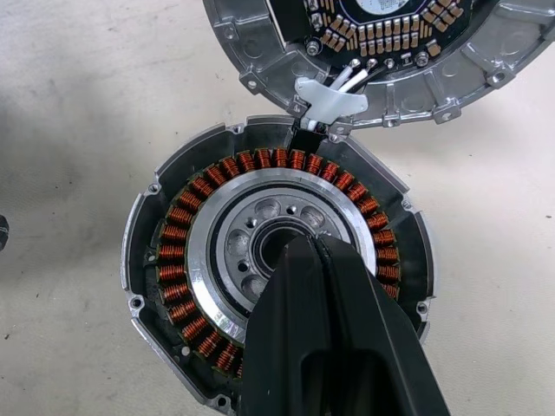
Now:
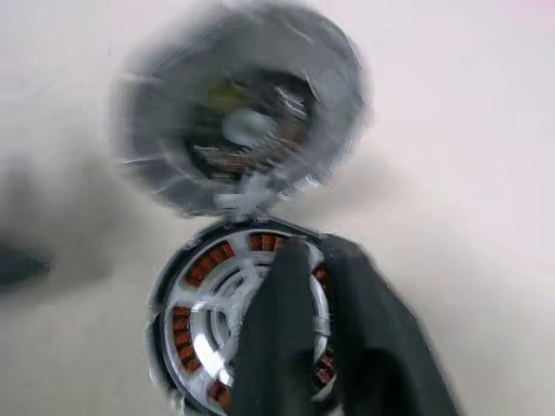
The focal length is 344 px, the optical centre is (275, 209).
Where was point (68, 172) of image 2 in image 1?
[21, 94]
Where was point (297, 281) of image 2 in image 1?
on the gripper
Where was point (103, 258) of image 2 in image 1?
[78, 219]
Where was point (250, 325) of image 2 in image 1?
on the gripper
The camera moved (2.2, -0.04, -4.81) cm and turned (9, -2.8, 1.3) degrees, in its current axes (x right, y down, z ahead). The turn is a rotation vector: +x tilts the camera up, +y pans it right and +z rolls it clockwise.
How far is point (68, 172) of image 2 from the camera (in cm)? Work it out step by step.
Match in image 1: (21, 94)
Lens distortion: too large to triangulate
Depth by eye ~ 19.7 cm
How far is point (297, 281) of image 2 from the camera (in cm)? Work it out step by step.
Match in image 1: it moves with the camera, so can't triangulate
Depth by eye ~ 7.0 cm
